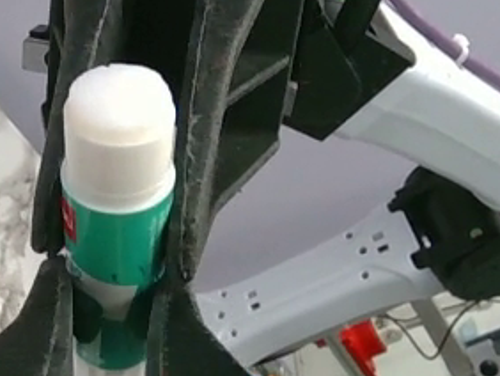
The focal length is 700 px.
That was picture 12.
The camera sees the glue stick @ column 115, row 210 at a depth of 11.0 centimetres.
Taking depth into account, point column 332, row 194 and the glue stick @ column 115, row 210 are 76.9 centimetres apart.
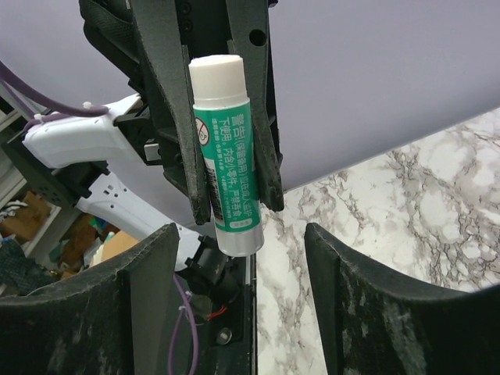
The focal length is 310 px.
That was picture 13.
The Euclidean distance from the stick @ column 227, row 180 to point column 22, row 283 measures 216.2 centimetres.
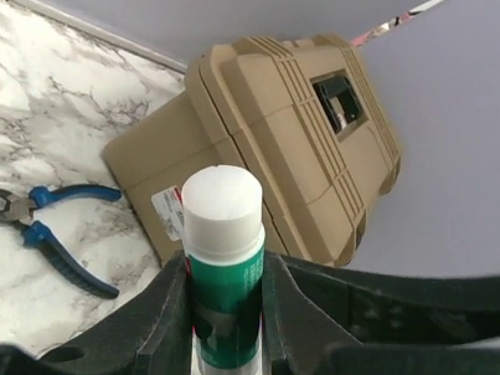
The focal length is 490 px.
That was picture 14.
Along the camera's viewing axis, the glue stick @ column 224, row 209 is 10.4 centimetres out.
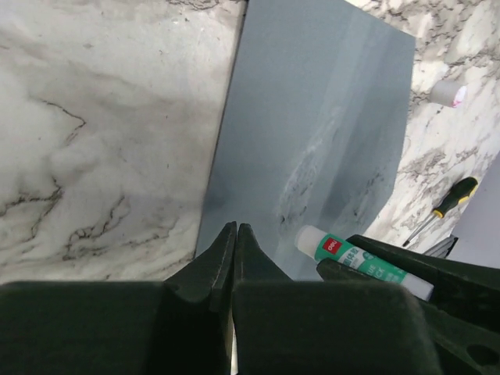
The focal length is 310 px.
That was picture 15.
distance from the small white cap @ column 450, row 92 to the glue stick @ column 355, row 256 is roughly 18.8 centimetres
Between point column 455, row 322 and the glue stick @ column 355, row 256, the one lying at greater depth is the glue stick @ column 355, row 256.
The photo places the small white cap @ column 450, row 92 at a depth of 25.9 centimetres.
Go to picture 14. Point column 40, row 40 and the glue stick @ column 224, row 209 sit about 51.7 centimetres from each other.
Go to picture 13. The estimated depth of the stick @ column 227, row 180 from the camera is 10.8 centimetres.
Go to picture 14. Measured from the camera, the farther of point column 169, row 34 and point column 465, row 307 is point column 169, row 34.
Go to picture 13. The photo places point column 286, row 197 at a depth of 74.8 centimetres.
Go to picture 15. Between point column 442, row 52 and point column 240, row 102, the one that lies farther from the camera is point column 442, row 52.
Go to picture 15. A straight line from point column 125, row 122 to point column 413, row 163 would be 30.2 centimetres long.
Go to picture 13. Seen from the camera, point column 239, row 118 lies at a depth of 10.0 centimetres.
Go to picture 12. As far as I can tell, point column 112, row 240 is 11.5 centimetres from the camera.
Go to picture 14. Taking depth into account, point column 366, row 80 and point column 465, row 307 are 63.5 centimetres apart.
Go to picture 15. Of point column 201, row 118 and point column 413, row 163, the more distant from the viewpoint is point column 413, row 163.
